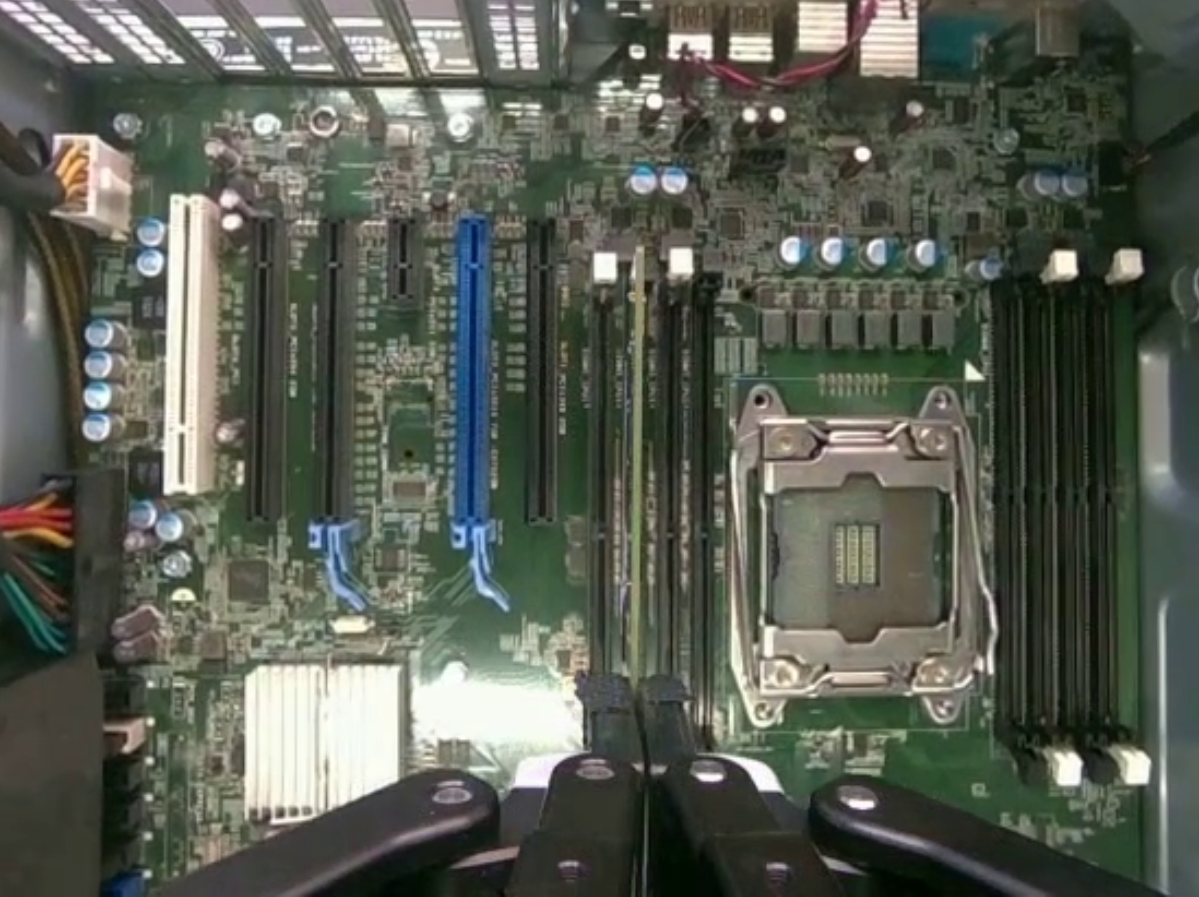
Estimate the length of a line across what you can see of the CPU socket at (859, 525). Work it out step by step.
Physical span ≈ 8.3 cm
Endpoints: (857, 417), (863, 692)
Span in pixels = sqrt((863 - 857)^2 + (692 - 417)^2) = 275 px
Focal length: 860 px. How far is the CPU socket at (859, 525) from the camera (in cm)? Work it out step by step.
Distance = focal length * physical span / span in pixels = 860 * 8.3 / 275 = 26.0 cm
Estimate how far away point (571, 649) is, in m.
0.259
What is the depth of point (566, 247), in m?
0.263
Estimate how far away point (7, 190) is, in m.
0.205
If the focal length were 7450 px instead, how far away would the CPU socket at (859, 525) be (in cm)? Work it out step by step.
Distance = focal length * physical span / span in pixels = 7450 * 8.3 / 275 = 224.9 cm
